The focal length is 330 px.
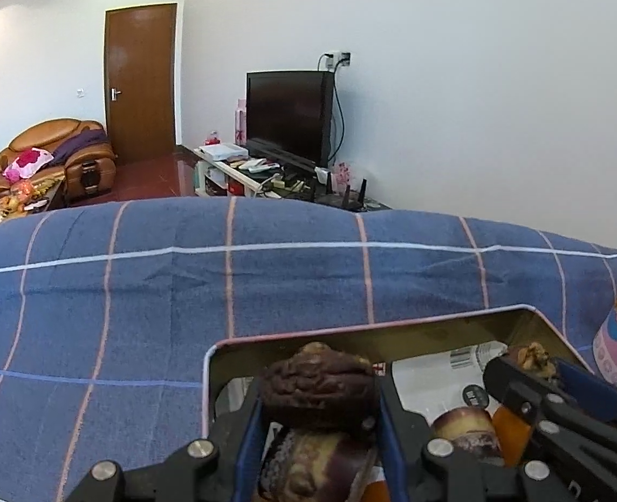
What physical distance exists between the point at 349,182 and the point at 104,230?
4.059 ft

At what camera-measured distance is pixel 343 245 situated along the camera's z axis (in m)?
0.22

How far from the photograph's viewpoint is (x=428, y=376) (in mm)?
176

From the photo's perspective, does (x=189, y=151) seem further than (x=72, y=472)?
Yes

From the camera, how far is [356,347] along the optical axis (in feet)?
0.54

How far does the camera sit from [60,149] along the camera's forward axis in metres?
2.48

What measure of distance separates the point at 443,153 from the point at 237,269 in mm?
1084

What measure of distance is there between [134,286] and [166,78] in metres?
4.26

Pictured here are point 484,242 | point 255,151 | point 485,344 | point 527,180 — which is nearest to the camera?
point 485,344

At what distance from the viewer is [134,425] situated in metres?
0.14

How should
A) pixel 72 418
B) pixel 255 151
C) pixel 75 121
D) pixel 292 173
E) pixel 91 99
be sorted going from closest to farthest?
pixel 72 418 < pixel 292 173 < pixel 255 151 < pixel 75 121 < pixel 91 99

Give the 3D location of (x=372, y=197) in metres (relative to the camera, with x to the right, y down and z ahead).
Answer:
(0.278, -0.239, 1.419)

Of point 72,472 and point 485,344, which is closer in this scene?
point 72,472

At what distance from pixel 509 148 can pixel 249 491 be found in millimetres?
1101

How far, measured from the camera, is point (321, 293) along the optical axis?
20.8 cm

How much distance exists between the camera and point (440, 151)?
109.2cm

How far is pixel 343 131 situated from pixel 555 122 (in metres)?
0.94

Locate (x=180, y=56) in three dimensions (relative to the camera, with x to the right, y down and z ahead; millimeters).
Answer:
(-1560, -2456, 3348)

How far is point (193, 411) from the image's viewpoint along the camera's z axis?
15.4cm

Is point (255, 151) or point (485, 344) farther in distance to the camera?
point (255, 151)

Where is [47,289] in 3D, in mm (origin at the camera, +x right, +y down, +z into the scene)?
(-200, 19, 193)

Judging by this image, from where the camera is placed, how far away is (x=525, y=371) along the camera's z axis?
109mm

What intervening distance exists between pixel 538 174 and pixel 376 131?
698mm
